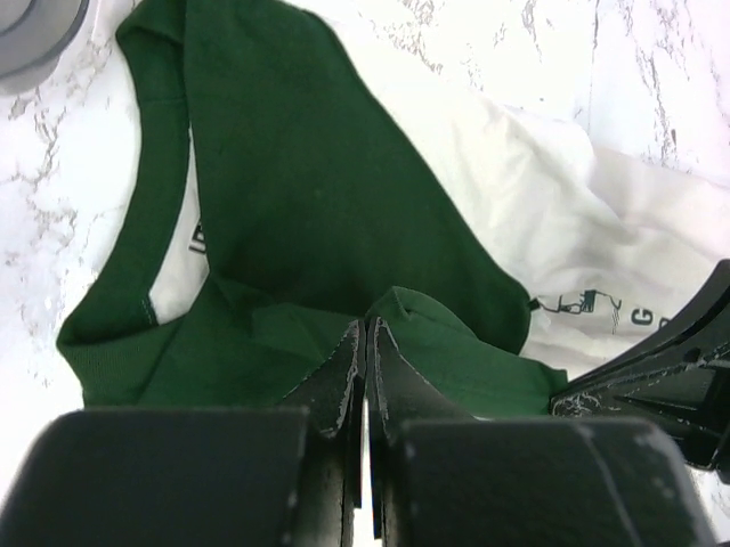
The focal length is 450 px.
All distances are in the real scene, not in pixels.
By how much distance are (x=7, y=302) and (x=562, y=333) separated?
33.4 centimetres

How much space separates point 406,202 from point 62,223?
18.1 centimetres

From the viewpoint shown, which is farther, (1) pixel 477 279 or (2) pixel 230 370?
(1) pixel 477 279

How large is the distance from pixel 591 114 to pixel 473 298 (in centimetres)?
19.8

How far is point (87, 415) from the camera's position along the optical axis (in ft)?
0.113

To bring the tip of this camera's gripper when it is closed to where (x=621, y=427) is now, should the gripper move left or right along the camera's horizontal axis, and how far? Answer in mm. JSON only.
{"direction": "right", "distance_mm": 20}

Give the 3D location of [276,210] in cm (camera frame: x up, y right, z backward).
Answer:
(3.5, -5.2, -24.4)

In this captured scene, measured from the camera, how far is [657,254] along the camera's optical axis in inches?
15.38

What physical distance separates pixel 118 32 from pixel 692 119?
478 millimetres

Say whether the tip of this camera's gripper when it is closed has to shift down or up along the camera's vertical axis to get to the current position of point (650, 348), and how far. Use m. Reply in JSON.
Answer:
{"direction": "down", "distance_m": 0.021}

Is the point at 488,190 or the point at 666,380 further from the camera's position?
the point at 488,190

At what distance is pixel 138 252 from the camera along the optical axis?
0.220 m

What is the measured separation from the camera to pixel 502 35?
0.324m

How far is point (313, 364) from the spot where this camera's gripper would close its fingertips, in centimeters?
10.7

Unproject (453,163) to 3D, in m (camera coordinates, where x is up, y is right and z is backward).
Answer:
(0.076, 0.056, -0.303)

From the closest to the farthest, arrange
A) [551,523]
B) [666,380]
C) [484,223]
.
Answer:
[551,523] → [666,380] → [484,223]

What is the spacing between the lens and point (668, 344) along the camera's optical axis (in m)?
0.234

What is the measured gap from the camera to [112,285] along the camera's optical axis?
0.703 ft

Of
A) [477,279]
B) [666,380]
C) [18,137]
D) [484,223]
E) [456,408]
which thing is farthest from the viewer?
[484,223]

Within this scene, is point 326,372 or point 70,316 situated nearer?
point 326,372

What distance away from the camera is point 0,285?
20.0 centimetres

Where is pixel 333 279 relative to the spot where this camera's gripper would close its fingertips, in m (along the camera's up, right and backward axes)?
(0.016, -0.020, -0.108)

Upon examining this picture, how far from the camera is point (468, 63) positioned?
311 millimetres

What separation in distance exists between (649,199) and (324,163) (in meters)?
0.298

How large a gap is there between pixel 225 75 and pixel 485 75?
0.602 feet

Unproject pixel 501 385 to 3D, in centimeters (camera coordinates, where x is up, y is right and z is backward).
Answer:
(-6.2, 7.3, -25.0)

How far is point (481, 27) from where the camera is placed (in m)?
0.317
